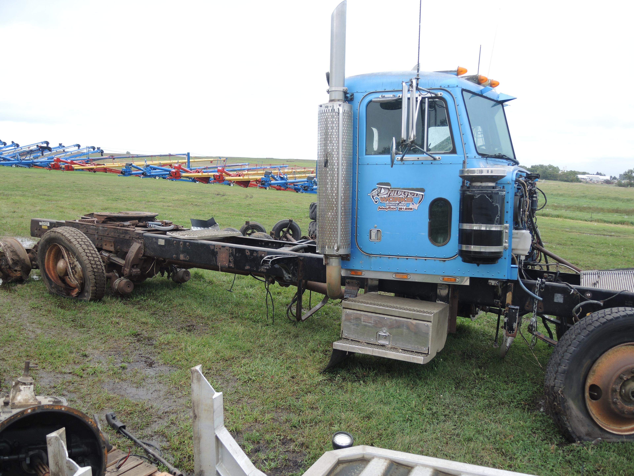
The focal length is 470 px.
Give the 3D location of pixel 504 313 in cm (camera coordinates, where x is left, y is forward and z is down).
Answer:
(-169, 428, 68)

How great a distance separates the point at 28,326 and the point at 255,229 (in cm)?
471

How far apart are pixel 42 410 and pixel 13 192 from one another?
20.5 meters

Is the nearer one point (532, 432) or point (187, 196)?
point (532, 432)

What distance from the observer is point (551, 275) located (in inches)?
188

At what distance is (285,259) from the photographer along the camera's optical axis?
514cm

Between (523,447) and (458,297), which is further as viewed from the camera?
(458,297)

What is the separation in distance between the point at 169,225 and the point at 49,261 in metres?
1.65

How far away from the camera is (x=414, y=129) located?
148 inches

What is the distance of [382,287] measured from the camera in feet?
15.7

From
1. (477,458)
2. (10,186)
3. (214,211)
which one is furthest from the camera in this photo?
(10,186)

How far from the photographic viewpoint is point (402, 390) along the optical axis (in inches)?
165

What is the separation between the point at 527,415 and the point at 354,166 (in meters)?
2.54

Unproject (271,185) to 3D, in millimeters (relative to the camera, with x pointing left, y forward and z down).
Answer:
(3193, 33188, -3666)

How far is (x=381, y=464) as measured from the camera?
2719 mm

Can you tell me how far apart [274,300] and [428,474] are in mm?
4402

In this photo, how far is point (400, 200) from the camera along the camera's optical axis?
424 cm

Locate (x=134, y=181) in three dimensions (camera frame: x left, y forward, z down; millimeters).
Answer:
(12764, 33125, -3959)

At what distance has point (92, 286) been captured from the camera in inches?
235

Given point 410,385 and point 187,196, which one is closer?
point 410,385

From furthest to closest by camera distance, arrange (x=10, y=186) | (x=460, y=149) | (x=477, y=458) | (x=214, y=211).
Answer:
(x=10, y=186) > (x=214, y=211) > (x=460, y=149) > (x=477, y=458)

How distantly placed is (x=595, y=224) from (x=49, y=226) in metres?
24.0

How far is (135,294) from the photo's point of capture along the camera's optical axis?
6.69 meters
